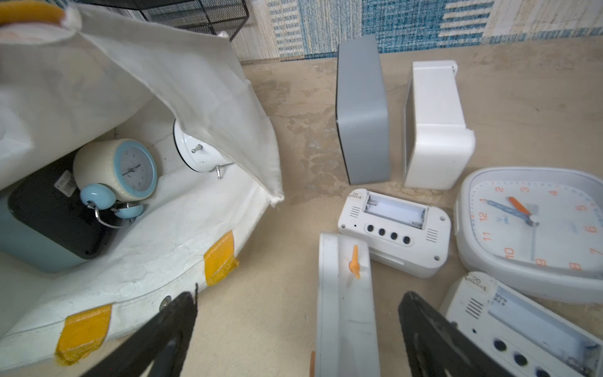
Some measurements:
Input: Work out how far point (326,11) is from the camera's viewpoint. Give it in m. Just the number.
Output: 0.432
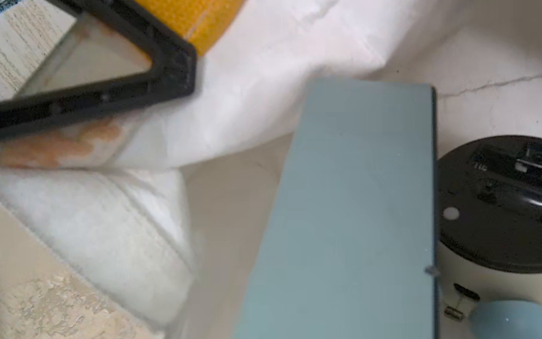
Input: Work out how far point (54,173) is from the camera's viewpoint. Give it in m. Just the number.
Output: 0.131
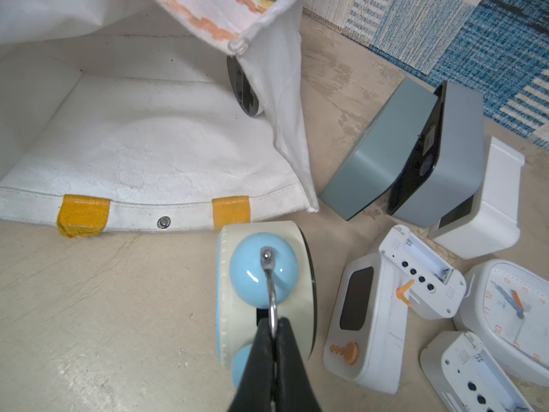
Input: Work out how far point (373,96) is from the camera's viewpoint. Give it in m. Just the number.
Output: 0.399
